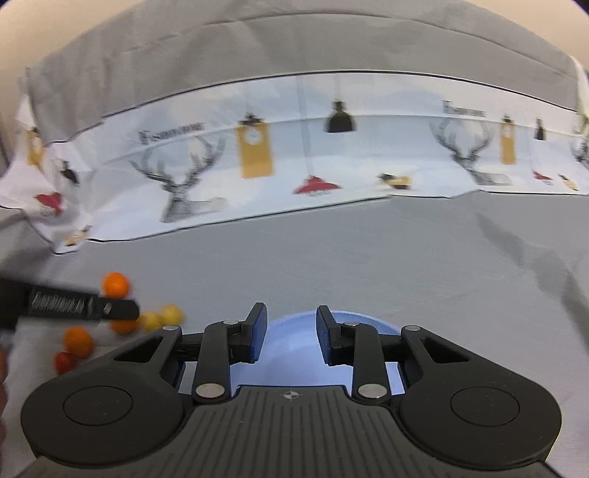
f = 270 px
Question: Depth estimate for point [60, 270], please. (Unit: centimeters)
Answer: Approximately 35.6 centimeters.

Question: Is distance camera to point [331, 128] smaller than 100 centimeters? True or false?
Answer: true

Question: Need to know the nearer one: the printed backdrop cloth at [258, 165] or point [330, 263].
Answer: Looks like point [330, 263].

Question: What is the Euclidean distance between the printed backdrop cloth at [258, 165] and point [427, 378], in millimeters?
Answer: The distance is about 499 millimeters.

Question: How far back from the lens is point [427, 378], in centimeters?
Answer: It's 5.8 centimeters away.

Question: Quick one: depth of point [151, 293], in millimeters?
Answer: About 322 millimeters.

